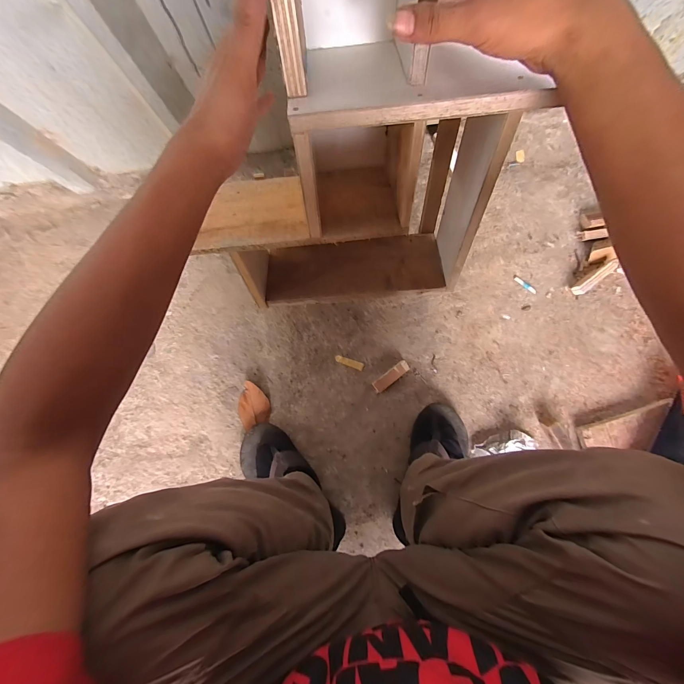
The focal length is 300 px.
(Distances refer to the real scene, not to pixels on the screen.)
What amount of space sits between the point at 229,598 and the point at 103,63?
2.024 ft

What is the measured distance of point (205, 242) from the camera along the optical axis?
0.38 m

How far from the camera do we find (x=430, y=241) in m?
0.53

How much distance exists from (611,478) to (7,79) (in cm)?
78.0

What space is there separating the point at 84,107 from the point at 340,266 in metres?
0.44

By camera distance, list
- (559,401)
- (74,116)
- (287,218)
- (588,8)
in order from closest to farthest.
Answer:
(588,8), (287,218), (74,116), (559,401)

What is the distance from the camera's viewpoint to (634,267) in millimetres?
236

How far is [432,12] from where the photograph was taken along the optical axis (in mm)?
214

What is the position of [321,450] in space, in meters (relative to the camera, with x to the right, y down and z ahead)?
(-0.042, 0.217, 0.607)

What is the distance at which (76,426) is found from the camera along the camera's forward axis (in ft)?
0.65

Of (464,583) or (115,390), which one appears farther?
(464,583)

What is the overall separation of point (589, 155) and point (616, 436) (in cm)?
58.3

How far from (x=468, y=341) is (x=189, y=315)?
56.3 cm

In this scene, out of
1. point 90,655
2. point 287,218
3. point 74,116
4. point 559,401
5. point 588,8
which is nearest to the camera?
point 90,655

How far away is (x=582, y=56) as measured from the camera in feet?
0.65

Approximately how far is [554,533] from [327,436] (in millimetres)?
425

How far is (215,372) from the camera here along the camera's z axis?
61.8 cm

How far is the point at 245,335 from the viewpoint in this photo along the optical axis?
62.8 cm

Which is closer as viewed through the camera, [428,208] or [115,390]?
[115,390]

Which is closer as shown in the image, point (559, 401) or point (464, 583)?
point (464, 583)

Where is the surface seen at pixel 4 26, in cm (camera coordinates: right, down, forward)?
(-36.8, -34.4, 33.2)

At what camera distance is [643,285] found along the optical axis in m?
0.23

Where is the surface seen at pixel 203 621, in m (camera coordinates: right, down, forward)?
(-0.098, 0.198, 0.216)
